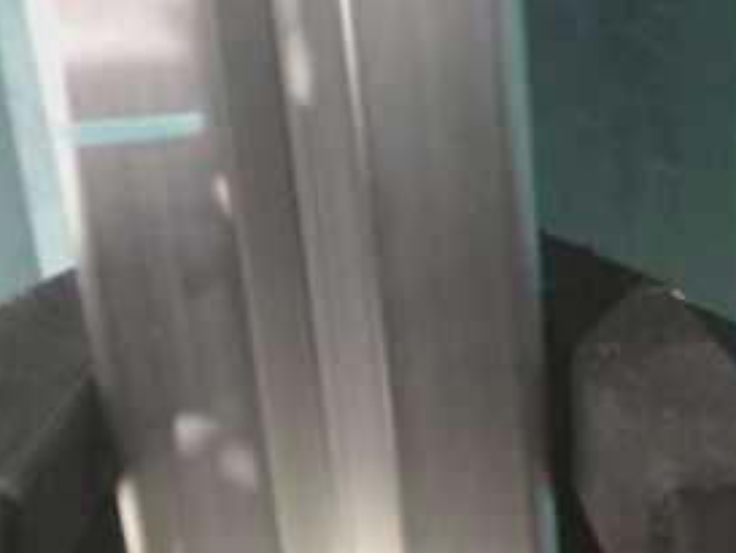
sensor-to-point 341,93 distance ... 11 cm
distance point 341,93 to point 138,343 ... 2 cm
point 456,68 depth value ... 11 cm
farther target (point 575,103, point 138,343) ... point 575,103
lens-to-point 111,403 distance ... 11 cm
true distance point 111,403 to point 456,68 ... 3 cm
